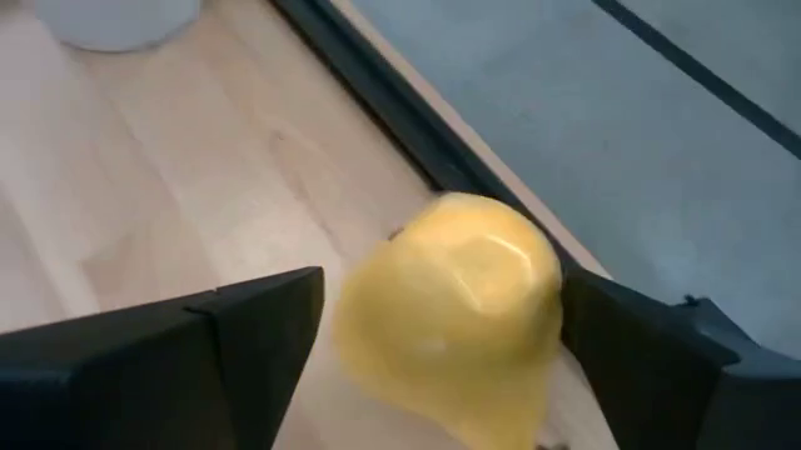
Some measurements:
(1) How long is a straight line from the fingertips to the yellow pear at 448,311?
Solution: approx. 1.3 cm
